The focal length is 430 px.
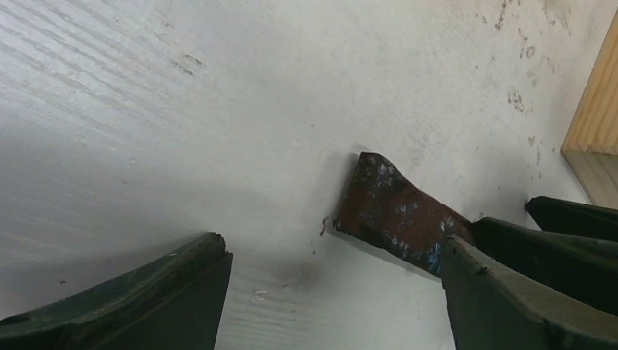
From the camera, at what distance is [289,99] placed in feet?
0.542

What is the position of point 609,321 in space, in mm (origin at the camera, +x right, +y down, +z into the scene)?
(53, 26, 68)

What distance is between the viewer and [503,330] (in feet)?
0.268

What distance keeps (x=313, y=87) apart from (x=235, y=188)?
0.050m

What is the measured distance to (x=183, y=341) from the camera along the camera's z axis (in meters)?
0.111

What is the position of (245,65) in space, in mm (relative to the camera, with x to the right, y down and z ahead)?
(-22, -38, 153)

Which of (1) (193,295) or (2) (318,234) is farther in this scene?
(2) (318,234)

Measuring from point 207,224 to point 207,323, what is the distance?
37 millimetres

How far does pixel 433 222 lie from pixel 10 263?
16.0cm

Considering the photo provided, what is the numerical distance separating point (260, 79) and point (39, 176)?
0.245ft

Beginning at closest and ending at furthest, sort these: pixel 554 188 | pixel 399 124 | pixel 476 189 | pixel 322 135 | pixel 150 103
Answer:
pixel 150 103
pixel 322 135
pixel 399 124
pixel 476 189
pixel 554 188

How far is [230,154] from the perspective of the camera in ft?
0.506

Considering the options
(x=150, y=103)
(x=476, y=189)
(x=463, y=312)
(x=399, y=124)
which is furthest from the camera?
(x=476, y=189)

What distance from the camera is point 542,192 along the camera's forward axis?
0.940 ft

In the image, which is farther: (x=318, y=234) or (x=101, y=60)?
(x=318, y=234)

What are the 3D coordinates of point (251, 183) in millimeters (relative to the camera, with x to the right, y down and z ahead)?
(-21, 3, 160)

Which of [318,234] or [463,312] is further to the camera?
[318,234]

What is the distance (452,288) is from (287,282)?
0.240ft

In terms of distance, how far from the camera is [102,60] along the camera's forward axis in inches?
5.08

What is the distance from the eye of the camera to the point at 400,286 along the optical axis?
0.214 metres

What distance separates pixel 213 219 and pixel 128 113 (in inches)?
1.75

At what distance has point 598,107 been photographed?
0.943 ft

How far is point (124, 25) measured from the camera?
131 millimetres
